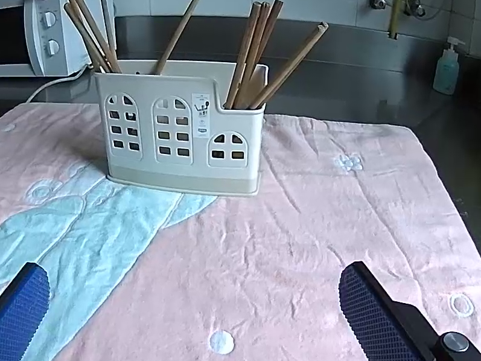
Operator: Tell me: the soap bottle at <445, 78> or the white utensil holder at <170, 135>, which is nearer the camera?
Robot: the white utensil holder
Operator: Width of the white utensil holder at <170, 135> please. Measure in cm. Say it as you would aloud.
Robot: nineteen centimetres
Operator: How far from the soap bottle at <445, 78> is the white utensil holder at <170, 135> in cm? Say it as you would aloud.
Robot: eighty-nine centimetres
